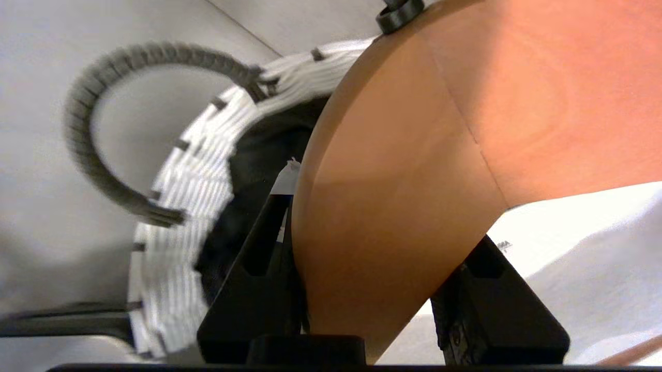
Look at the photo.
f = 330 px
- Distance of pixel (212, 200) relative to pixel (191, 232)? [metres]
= 0.036
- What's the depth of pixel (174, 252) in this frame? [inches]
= 10.6
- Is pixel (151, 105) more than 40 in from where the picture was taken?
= no
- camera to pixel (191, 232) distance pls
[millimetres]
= 276
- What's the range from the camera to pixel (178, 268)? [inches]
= 10.8
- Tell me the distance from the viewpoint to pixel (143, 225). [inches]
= 9.4
